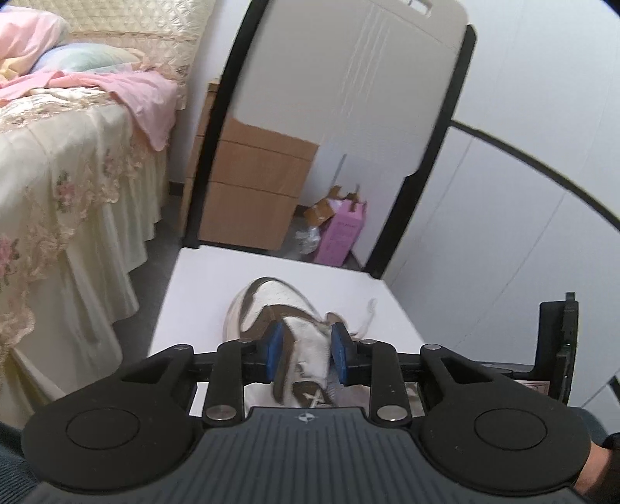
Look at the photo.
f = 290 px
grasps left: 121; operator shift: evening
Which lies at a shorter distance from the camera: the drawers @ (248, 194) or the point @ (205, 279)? point @ (205, 279)
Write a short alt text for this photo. Gripper near a white chair in a bedroom
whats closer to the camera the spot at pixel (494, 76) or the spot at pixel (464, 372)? spot at pixel (464, 372)
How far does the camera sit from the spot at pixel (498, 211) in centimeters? 62.1
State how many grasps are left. 121 grasps
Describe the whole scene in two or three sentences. A black gripper with two blue-tipped fingers reaches toward a white and brown item on the seat of a white chair with a dark frame. A bed with a lacy, floral cover is on the left, and a wooden drawer unit stands behind the chair. White panels line the right side of the room.
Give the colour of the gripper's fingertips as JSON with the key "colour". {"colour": "blue"}
